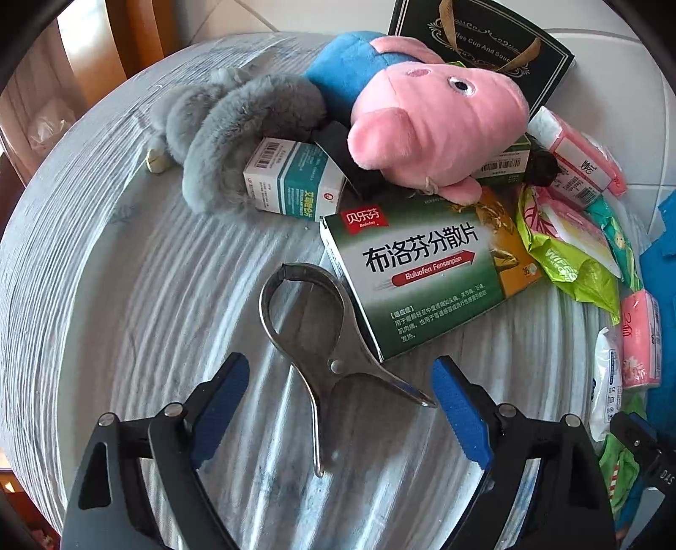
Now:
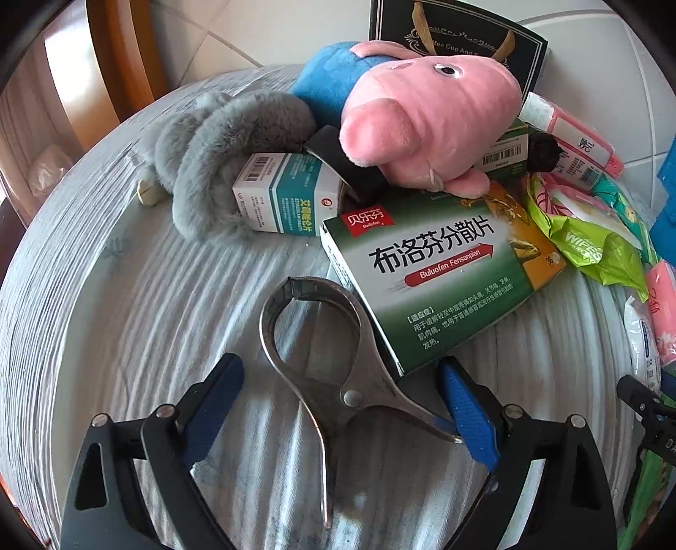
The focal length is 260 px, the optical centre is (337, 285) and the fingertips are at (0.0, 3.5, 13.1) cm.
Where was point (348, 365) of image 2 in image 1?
[333, 339]
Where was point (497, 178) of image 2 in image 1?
[492, 184]
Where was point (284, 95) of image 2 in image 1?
[299, 81]
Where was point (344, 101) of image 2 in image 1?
[356, 94]
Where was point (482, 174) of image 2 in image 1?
[476, 184]
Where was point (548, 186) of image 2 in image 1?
[540, 200]
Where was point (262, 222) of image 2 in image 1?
[267, 204]
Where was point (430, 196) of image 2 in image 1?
[424, 199]
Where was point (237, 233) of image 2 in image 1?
[243, 212]
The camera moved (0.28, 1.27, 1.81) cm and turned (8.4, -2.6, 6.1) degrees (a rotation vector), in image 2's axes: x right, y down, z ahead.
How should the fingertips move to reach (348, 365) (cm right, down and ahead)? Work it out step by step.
Match in image 1: (333, 339)
Lens distortion: too large to triangulate
Depth ~ 11.3 cm
Right of the camera = (x - centre x) * depth / focal length = (348 - 337) * 11.3 / 260 = 0.5 cm
Down from the camera = (y - centre y) * depth / focal length = (365 - 285) * 11.3 / 260 = 3.5 cm
Offset = (right, down, depth) - fingertips = (0.5, 3.5, 11.3) - (0.0, 3.5, 13.1) = (0.5, 0.0, -1.8) cm
Between the fingers? yes
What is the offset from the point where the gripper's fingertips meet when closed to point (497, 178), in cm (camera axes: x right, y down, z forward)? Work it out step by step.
Match in image 1: (492, 184)
Lens distortion: large, but it mostly cancels out here
Without the rotation = (492, 184) rotated by (-8.4, 2.6, -6.1) degrees = (491, 208)
Parallax in y = 208 - 178 = 30 px
Pixels from centre = 208 - 285 = -77 px
Depth = (focal length * move down - pixels from centre * move ahead) / parallax = (260 * 1.27 - (-77) * 1.81) / 30 = (330.2 - (-139.37)) / 30 = 469.57 / 30 = 15.7 cm
Right of the camera ~ 12.2 cm
Down from the camera ~ -8.2 cm
Offset = (right, down, depth) - fingertips = (12.2, -8.2, 15.7) - (0.0, 3.5, 13.1) = (12.2, -11.7, 2.6) cm
Between the fingers? no
